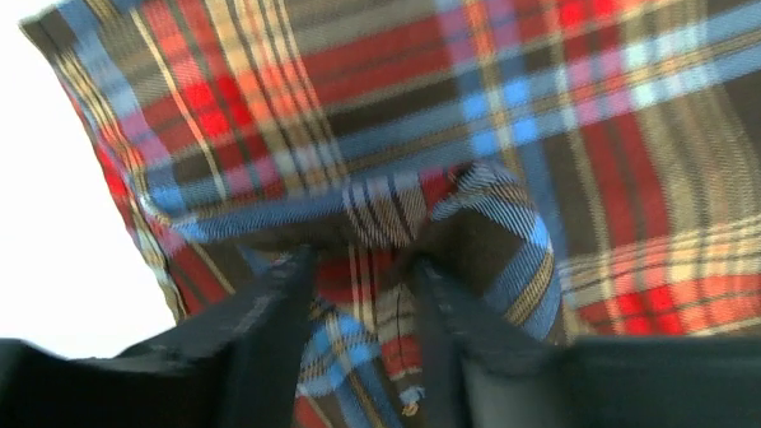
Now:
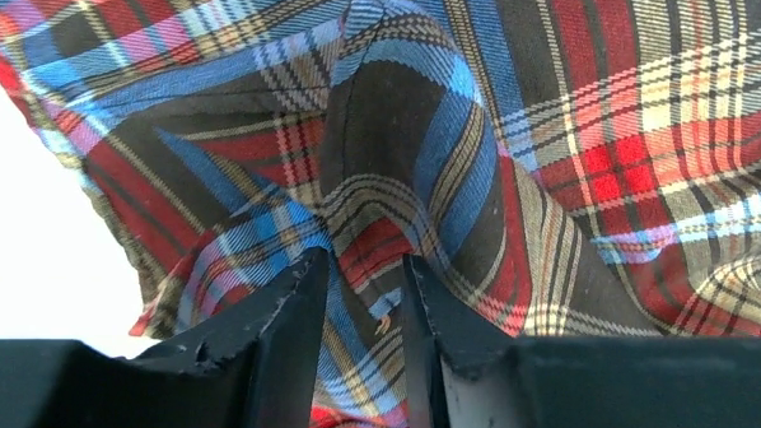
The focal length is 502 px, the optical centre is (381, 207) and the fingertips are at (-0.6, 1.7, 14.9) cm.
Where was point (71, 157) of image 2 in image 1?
[155, 255]
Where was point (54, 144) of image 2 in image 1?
[142, 243]
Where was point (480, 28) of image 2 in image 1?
[534, 191]
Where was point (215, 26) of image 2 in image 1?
[306, 169]
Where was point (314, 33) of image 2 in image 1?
[396, 183]
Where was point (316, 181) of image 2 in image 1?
[377, 302]
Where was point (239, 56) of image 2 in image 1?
[329, 197]
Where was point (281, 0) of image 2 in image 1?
[366, 152]
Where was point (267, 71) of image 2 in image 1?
[353, 211]
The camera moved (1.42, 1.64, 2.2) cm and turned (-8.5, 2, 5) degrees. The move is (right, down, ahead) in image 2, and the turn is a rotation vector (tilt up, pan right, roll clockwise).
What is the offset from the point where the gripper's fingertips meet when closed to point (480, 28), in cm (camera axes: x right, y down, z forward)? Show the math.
Same point in image 1: (534, 191)
Lens distortion: small
Corrected for the turn = (534, 191) rotated by (8.5, -2, -5) degrees = (512, 103)
Parallax in y = 103 - 28 = 75 px
Pixels from centre = 103 - 207 = -104 px
Depth = (focal length * move down - pixels from centre * move ahead) / parallax = (502 * 1.64 - (-104) * 2.2) / 75 = (823.28 - (-228.8)) / 75 = 1052.08 / 75 = 14.0 cm
Right of the camera = (x - centre x) * depth / focal length = (480 - 381) * 14.0 / 502 = 2.8 cm
Down from the camera = (y - centre y) * depth / focal length = (28 - 207) * 14.0 / 502 = -5.0 cm
From the fingertips = (right, down, depth) - fingertips = (2.8, -5.0, 14.0) - (-0.6, 1.7, 14.9) = (3.4, -6.7, -0.9) cm
Would closing now pinch that exact spot? no
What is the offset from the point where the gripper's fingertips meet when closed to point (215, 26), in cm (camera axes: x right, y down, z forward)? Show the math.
Same point in image 1: (306, 169)
Lens distortion: small
Corrected for the turn = (306, 169) rotated by (8.5, -2, -5) degrees = (280, 100)
Parallax in y = 100 - 26 = 74 px
Pixels from centre = 100 - 207 = -107 px
Depth = (focal length * move down - pixels from centre * move ahead) / parallax = (502 * 1.64 - (-107) * 2.2) / 74 = (823.28 - (-235.4)) / 74 = 1058.68 / 74 = 14.3 cm
Right of the camera = (x - centre x) * depth / focal length = (215 - 381) * 14.3 / 502 = -4.7 cm
Down from the camera = (y - centre y) * depth / focal length = (26 - 207) * 14.3 / 502 = -5.2 cm
From the fingertips = (right, down, depth) - fingertips = (-4.7, -5.2, 14.3) - (-0.6, 1.7, 14.9) = (-4.1, -6.9, -0.6) cm
Would closing now pinch that exact spot? no
